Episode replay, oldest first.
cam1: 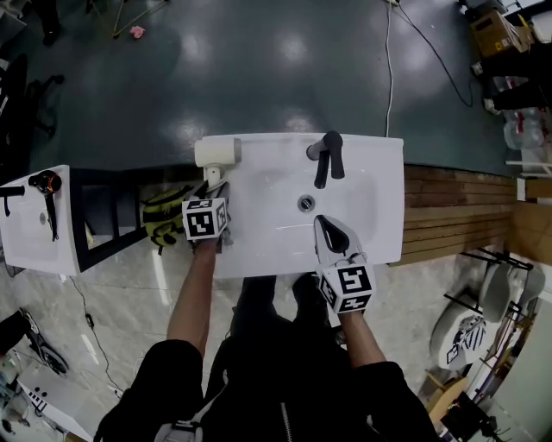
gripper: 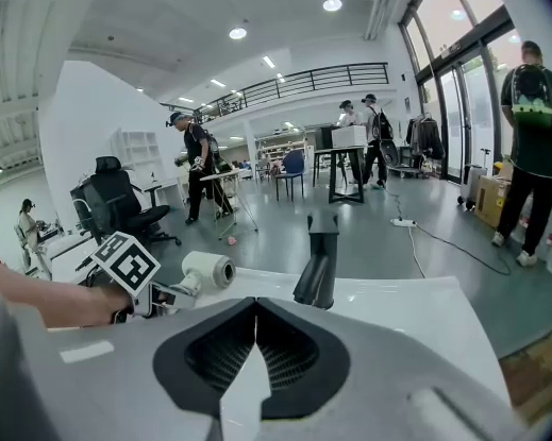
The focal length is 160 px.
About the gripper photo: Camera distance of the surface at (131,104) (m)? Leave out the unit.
2.10
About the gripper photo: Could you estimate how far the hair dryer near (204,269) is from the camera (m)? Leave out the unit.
0.32
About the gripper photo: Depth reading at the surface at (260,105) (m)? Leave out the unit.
4.66
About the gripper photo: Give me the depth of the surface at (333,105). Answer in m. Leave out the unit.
4.51
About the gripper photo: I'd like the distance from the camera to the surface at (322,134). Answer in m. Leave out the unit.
2.89
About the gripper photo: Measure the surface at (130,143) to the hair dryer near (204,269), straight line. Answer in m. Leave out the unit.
3.53
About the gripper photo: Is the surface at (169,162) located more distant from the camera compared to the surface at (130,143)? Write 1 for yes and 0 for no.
1
